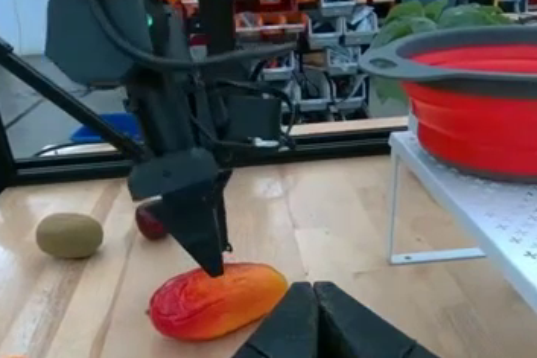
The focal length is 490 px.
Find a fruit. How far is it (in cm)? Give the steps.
Position in the image: (218, 302)
Edges: (152, 321), (284, 277)
Span in pixels = √((284 − 152)² + (321 − 277)²) = 139 px
Physical span ≈ 11.8 cm
Depth = focal length × physical span / span in pixels = 490 × 11.8 / 139 = 41.6 cm
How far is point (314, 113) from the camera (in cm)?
239.2
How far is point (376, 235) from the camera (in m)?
0.557
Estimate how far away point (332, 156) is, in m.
0.773
